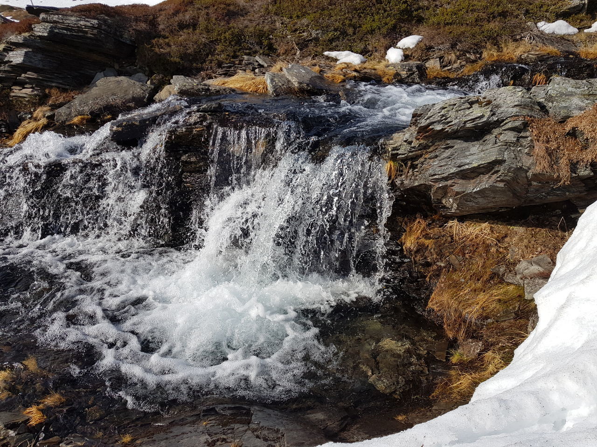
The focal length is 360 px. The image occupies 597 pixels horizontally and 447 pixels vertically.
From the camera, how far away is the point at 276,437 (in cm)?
347

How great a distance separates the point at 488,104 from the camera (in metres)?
5.61

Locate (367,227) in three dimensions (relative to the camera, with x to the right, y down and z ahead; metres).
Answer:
(1.25, 0.08, 6.53)

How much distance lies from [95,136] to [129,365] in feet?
24.6

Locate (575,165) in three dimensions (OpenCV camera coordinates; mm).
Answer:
(3705, -776, 4828)

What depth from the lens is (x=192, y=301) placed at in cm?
612

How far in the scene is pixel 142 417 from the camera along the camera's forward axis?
394 cm

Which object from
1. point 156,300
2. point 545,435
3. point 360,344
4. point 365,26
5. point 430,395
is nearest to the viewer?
point 545,435

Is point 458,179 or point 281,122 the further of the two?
point 281,122

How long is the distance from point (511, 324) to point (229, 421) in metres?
3.57

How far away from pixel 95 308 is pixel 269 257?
303 cm

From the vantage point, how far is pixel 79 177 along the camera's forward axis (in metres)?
8.83

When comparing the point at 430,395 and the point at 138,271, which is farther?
the point at 138,271

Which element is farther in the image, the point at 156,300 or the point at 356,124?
the point at 356,124

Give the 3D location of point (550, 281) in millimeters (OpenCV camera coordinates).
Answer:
(2821, 650, 4043)

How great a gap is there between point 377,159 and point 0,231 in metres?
9.12

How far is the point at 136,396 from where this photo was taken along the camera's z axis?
4242 mm

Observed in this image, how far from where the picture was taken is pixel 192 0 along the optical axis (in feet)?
60.2

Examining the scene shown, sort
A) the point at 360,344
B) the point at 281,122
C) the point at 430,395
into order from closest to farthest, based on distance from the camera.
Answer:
the point at 430,395, the point at 360,344, the point at 281,122

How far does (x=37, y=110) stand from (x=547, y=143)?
14140 millimetres

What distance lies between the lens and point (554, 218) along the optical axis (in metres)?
5.39

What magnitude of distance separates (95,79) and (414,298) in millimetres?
13821

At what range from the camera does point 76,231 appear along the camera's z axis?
28.6 ft
